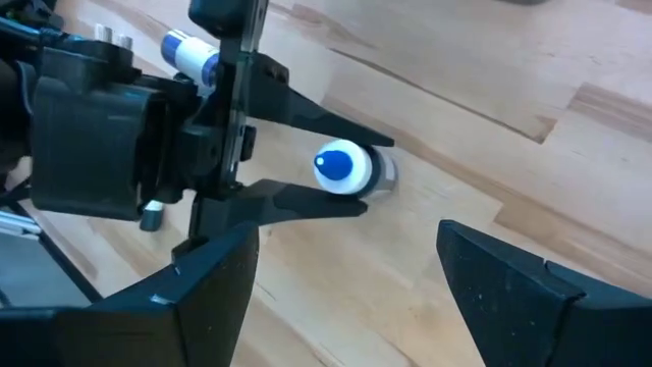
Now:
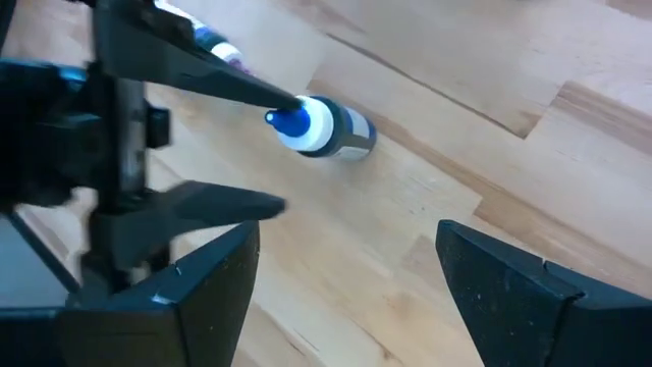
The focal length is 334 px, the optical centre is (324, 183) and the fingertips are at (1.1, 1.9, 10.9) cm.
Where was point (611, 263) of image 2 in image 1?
[642, 266]
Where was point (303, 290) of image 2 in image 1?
[327, 303]
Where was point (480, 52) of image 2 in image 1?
[492, 60]
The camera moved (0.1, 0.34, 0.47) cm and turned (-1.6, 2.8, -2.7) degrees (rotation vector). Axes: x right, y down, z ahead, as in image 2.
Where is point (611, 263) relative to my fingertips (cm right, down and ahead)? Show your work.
Match in image 1: (642, 266)
Lens distortion: small
Without the rotation = (642, 266) rotated by (1.6, -2.8, 2.7) degrees = (606, 267)
Parallax in x = 606 - 611 = -5 px, too small to triangulate
Depth ≈ 19.8 cm
Right of the camera ≈ 17.3 cm
Down from the camera ≈ 4.8 cm
From the fingertips = (right, down, depth) - fingertips = (17.3, 4.8, 19.8) - (1.1, 1.9, 10.9) = (16.2, 2.9, 8.9) cm
Would the fingertips close on that exact spot? no
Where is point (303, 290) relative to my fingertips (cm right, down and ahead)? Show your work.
Match in image 1: (327, 303)
Lens distortion: small
Without the rotation = (327, 303) rotated by (1.6, -2.8, 2.7) degrees = (305, 292)
Parallax in x = 305 - 303 = 2 px, too small to triangulate
Depth ≈ 27.5 cm
Right of the camera = (x - centre x) * depth / focal length = (303 - 324) * 27.5 / 334 = -1.7 cm
Down from the camera = (y - centre y) * depth / focal length = (290 - 183) * 27.5 / 334 = 8.8 cm
From the fingertips = (right, down, depth) - fingertips = (-1.7, 8.8, 27.5) - (1.1, 1.9, 10.9) = (-2.8, 6.9, 16.6) cm
Would the fingertips close on that exact spot? no
